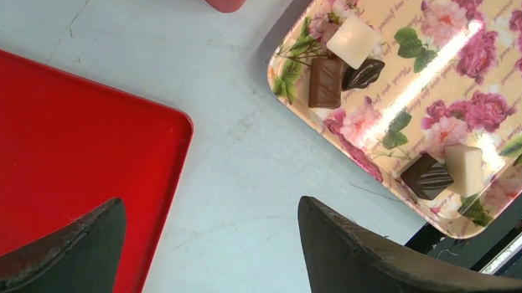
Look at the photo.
If we want the brown bar at x=325, y=81 and the red lid at x=25, y=151 less likely to touch, which way should the brown bar at x=325, y=81 be nudged sideways in the picture, right or left? -> right
If the robot clears objects from left to right in the image, which does it pick first, the brown bar at x=325, y=81 or the red lid at x=25, y=151? -> the red lid
Assuming grippers parked at each side edge of the image and the closer one picks things up, will the right gripper pick up the cream square at x=354, y=39? -> yes
In a top-to-bottom list of what's in the photo, would the brown bar at x=325, y=81 be placed after the red lid at x=25, y=151? -> no
